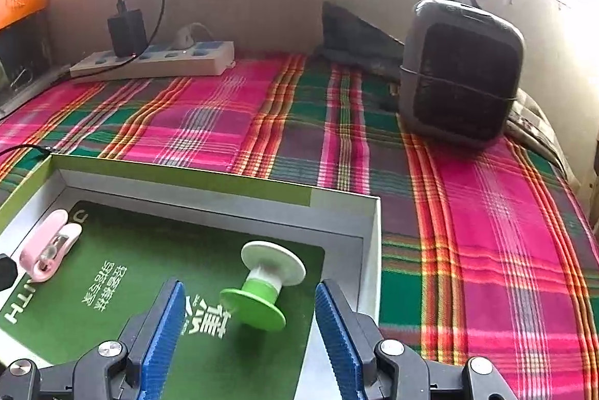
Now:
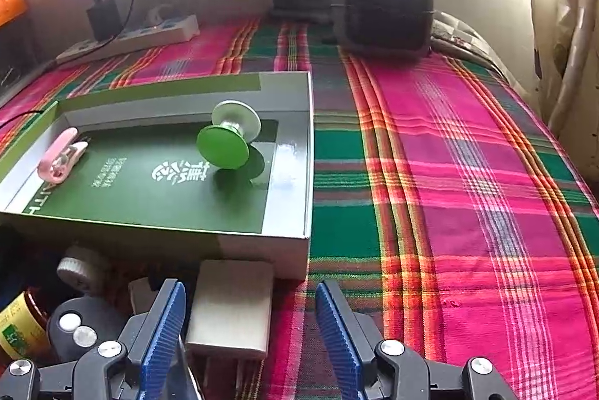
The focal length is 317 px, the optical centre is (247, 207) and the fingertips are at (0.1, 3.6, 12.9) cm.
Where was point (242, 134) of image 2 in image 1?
[279, 290]
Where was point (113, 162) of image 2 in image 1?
[110, 270]
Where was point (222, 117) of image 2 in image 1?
[255, 262]
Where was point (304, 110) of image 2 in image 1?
[359, 237]
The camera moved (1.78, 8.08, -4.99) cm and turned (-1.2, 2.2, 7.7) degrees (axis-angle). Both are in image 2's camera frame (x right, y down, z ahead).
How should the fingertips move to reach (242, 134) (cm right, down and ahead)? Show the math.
In image 1: (279, 290)
Lens distortion: small
Corrected for the turn = (279, 290) rotated by (1.2, -2.2, -7.7) degrees = (277, 278)
Disparity in y = 278 - 134 = 144 px
Pixels from centre = 278 - 207 = 71 px
Depth = (focal length * move down - pixels from centre * move ahead) / disparity = (317 * 8.08 - 71 * (-4.99)) / 144 = (2561.36 - (-354.29)) / 144 = 2915.65 / 144 = 20.2 cm
Right of the camera = (x - centre x) * depth / focal length = (242 - 247) * 20.2 / 317 = -0.3 cm
Down from the camera = (y - centre y) * depth / focal length = (134 - 207) * 20.2 / 317 = -4.7 cm
Offset = (right, down, depth) - fingertips = (-0.3, -4.7, 20.2) - (0.1, 3.6, 12.9) = (-0.4, -8.3, 7.3) cm
Between the fingers? no
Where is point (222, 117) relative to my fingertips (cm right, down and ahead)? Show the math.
In image 1: (255, 262)
Lens distortion: small
Corrected for the turn = (255, 262) rotated by (1.2, -2.2, -7.7) degrees = (250, 254)
Disparity in y = 254 - 117 = 137 px
Pixels from centre = 254 - 207 = 47 px
Depth = (focal length * move down - pixels from centre * move ahead) / disparity = (317 * 8.08 - 47 * (-4.99)) / 137 = (2561.36 - (-234.53)) / 137 = 2795.89 / 137 = 20.4 cm
Right of the camera ≈ -1.6 cm
Down from the camera ≈ -6.0 cm
Offset = (right, down, depth) - fingertips = (-1.6, -6.0, 20.4) - (0.1, 3.6, 12.9) = (-1.7, -9.6, 7.5) cm
Between the fingers? no
